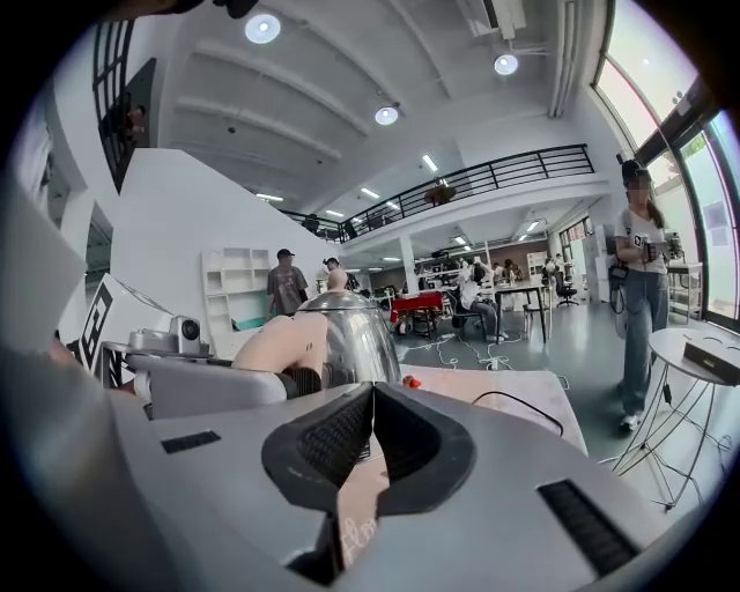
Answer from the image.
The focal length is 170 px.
Along the camera's viewing axis, pixel (214, 330) is 1.78 meters out.
Of pixel (494, 363) and pixel (386, 152), the camera is closer to pixel (494, 363).
The straight-line distance between pixel (494, 363) and pixel (214, 330) is 3.42 meters.
